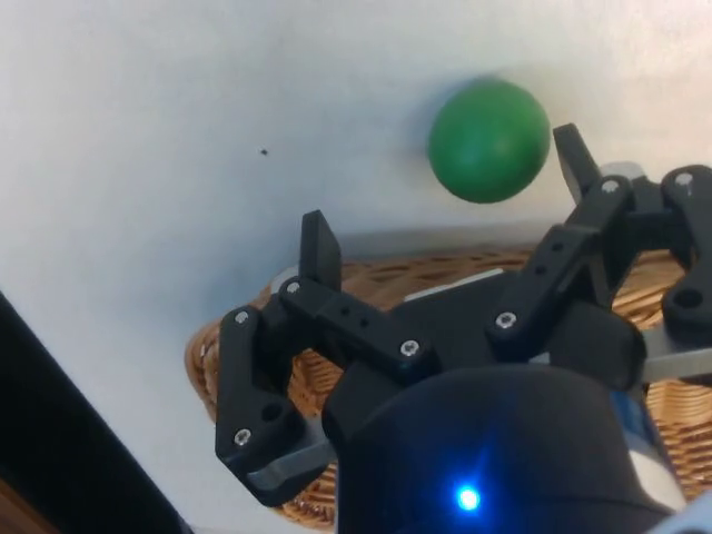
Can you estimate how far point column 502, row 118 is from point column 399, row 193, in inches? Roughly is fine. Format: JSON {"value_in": 3}
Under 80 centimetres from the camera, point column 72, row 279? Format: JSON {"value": true}
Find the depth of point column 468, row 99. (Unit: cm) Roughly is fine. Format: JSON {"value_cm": 24}
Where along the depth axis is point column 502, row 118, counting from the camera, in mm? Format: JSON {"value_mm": 234}
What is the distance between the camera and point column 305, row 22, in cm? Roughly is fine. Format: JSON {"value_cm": 24}
